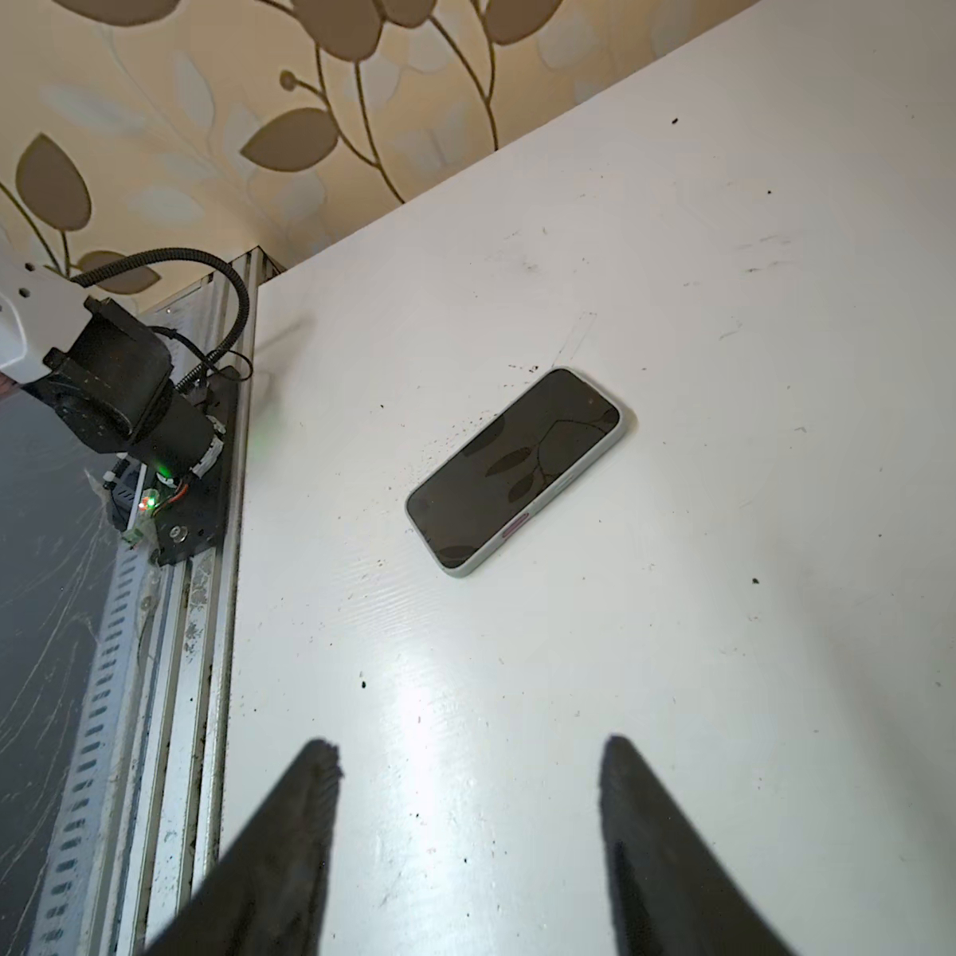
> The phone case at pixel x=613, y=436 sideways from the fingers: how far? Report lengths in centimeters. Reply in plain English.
To be in line with the phone case at pixel x=613, y=436, the fingertips should slide 9.8 cm to the right.
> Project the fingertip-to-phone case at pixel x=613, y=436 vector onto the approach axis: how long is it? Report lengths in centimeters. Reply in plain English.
The approach-axis offset between the TCP and the phone case at pixel x=613, y=436 is 24.9 cm.
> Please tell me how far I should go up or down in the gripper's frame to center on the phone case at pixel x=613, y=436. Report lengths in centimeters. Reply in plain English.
The gripper's vertical error to the phone case at pixel x=613, y=436, expressed in its own frame, is 5.0 cm down.
